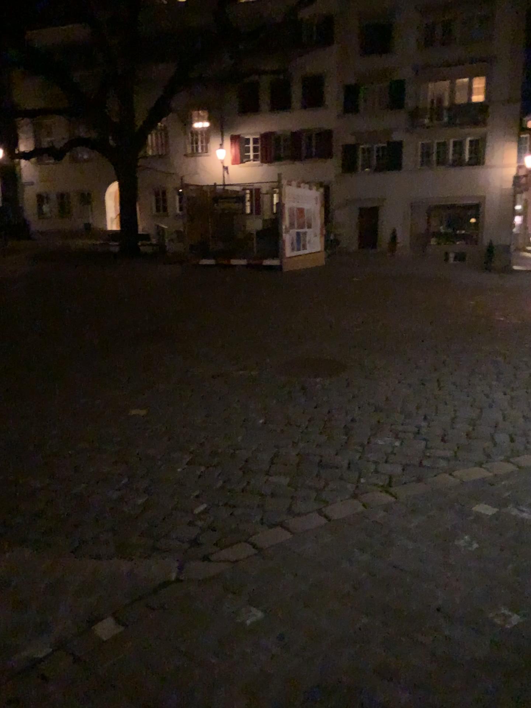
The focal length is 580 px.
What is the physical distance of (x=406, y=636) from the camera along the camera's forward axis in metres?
2.00

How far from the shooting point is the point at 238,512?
2.96 meters

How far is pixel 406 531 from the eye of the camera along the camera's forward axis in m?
2.69

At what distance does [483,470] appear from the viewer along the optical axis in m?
3.27

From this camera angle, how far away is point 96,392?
4914 millimetres

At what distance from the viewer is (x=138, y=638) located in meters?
2.04

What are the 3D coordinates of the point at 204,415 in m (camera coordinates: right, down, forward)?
(-0.45, 0.51, 4.37)

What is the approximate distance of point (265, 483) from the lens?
3.26m

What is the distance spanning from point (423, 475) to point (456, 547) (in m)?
0.75

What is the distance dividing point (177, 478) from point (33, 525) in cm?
81

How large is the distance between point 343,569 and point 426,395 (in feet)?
8.25

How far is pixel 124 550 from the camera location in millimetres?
2627

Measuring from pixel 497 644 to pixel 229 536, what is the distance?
1222mm

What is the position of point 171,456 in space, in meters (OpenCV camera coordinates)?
(-0.58, 0.69, 3.65)

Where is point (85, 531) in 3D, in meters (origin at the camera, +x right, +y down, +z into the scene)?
(-0.86, 0.89, 2.80)

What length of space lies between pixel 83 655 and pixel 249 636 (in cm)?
56

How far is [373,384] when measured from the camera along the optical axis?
4.99 m

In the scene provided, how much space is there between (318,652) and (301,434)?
206cm
